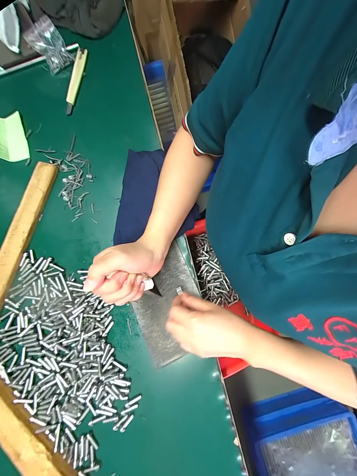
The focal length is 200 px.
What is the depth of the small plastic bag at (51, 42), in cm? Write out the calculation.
Edge pixels: (33, 24), (65, 68)
Real size ~ 10.8 cm
Apparent size = sqrt((65 - 33)**2 + (68 - 24)**2) = 54 px
Distance from the camera = focal length * real size / apparent size = 200 * 10.8 / 54 = 40.0 cm
